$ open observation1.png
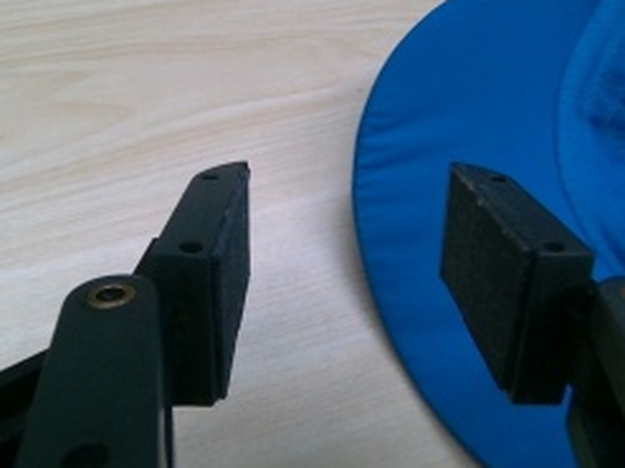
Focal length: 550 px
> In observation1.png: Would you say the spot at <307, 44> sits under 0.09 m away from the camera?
No
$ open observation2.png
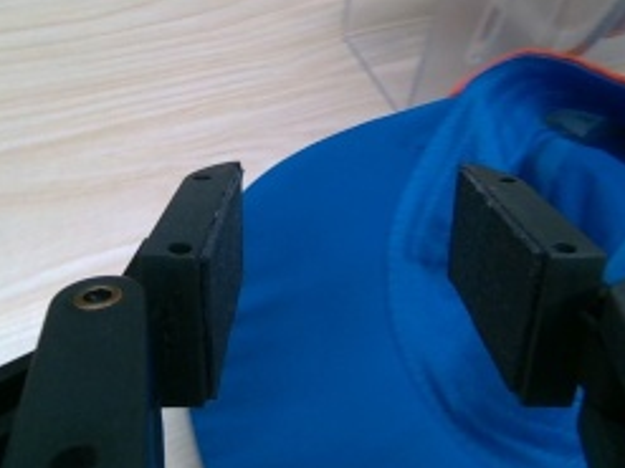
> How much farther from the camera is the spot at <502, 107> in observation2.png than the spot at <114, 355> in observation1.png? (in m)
0.131 m
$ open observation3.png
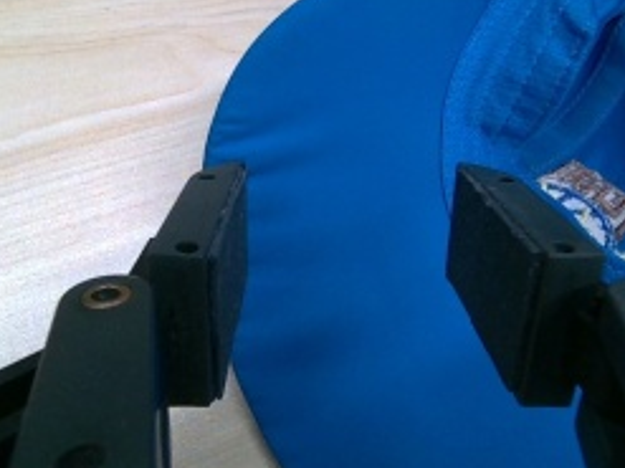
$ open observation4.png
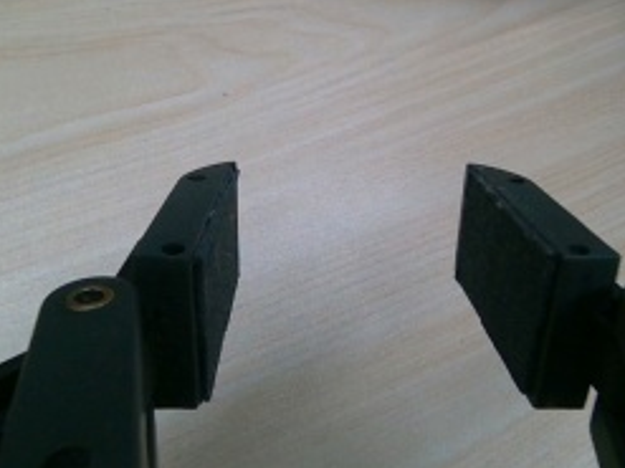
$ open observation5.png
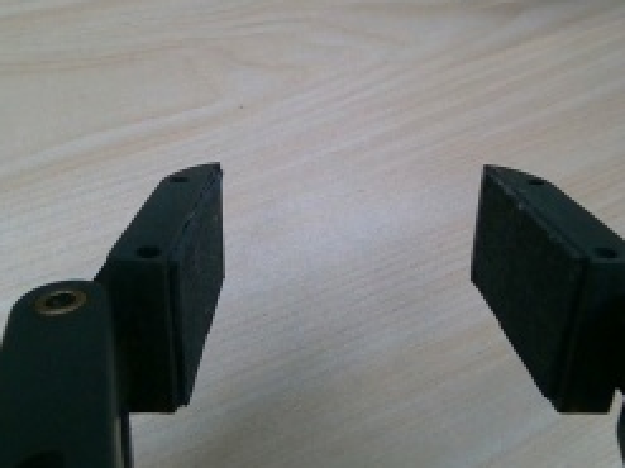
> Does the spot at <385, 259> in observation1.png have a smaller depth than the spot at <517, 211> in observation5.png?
No
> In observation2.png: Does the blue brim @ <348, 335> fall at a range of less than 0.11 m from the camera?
No
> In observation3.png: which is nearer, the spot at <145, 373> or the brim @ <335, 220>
The spot at <145, 373>
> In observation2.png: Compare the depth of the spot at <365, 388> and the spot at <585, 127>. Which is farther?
The spot at <585, 127>
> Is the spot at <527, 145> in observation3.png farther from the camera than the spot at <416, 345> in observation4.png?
Yes
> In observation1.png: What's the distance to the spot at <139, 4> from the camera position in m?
About 0.211 m
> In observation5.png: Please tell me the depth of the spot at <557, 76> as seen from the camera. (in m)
About 0.197 m
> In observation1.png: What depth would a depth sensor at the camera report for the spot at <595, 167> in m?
About 0.169 m
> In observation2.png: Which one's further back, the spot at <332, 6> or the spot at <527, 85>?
The spot at <332, 6>
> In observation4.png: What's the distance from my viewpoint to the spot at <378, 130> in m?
About 0.173 m
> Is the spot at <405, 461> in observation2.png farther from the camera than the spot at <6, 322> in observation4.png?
Yes
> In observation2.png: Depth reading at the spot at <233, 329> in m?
About 0.166 m
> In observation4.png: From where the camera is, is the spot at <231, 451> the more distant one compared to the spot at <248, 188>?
No
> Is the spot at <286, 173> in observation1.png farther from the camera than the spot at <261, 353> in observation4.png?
Yes
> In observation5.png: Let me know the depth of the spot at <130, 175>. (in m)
About 0.158 m
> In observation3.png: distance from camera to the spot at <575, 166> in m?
About 0.163 m
